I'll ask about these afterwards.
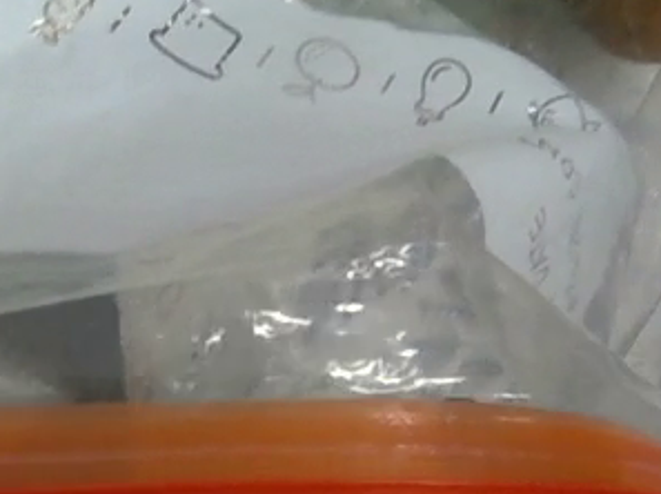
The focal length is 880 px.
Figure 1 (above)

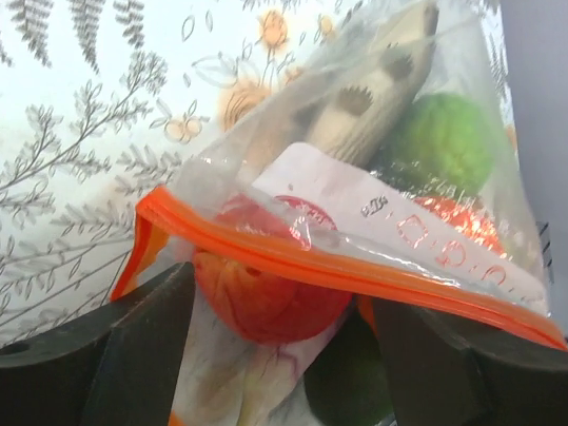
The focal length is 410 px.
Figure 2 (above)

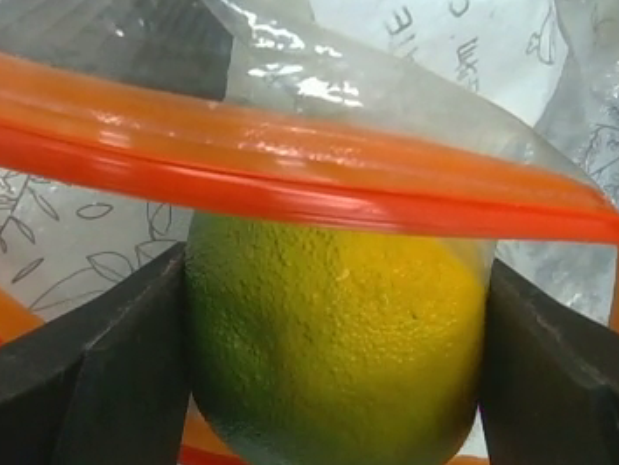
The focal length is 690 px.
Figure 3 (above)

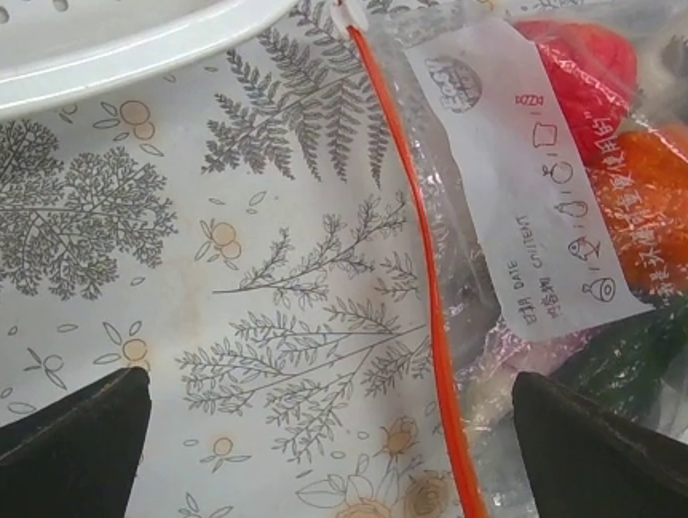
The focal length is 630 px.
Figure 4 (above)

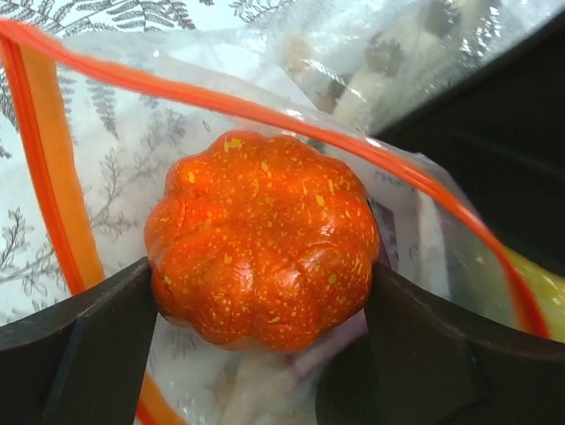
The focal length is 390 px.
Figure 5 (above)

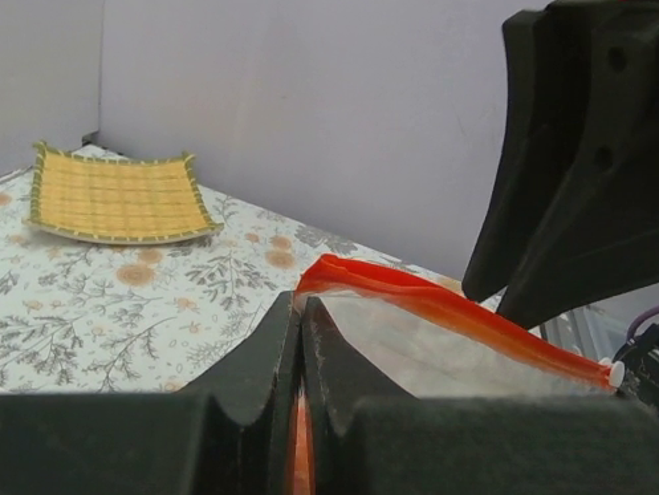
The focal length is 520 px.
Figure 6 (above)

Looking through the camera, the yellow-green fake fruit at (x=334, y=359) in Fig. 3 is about 11.1 cm away.
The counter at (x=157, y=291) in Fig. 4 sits 25.9 cm from the camera.
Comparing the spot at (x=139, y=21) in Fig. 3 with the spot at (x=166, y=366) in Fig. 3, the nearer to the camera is the spot at (x=166, y=366) in Fig. 3.
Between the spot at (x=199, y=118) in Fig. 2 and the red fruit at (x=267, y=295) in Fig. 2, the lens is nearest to the red fruit at (x=267, y=295) in Fig. 2.
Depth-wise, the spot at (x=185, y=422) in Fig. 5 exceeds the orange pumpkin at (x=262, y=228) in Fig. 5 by 4.7 cm.
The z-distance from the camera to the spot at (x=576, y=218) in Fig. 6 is 19.0 cm.
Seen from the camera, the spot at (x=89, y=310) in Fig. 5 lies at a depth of 8.9 cm.
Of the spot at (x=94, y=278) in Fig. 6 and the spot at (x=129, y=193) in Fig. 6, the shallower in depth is the spot at (x=94, y=278) in Fig. 6.
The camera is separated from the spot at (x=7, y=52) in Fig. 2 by 14.8 cm.
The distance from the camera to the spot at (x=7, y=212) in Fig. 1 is 14.2 cm.
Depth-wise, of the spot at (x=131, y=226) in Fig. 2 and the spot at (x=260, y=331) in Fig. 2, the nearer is the spot at (x=260, y=331) in Fig. 2.
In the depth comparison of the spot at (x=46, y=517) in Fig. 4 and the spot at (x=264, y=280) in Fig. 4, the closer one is the spot at (x=46, y=517) in Fig. 4.
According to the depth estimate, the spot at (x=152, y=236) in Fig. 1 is 15.6 cm from the camera.
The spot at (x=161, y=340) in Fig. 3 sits 11.8 cm from the camera.
